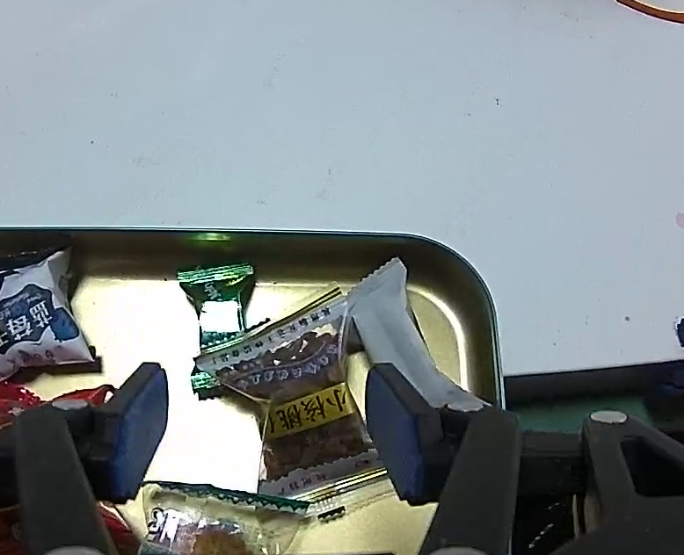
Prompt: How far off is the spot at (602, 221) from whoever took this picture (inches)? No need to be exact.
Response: Approximately 13in.

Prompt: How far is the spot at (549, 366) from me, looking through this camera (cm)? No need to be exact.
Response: Approximately 29cm.

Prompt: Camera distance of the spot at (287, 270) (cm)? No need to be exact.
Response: Approximately 29cm.

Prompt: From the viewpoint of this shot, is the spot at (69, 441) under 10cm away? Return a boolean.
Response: True

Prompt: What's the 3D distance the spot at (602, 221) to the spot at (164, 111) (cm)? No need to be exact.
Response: Approximately 24cm.

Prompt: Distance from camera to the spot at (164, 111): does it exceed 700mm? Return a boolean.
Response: False

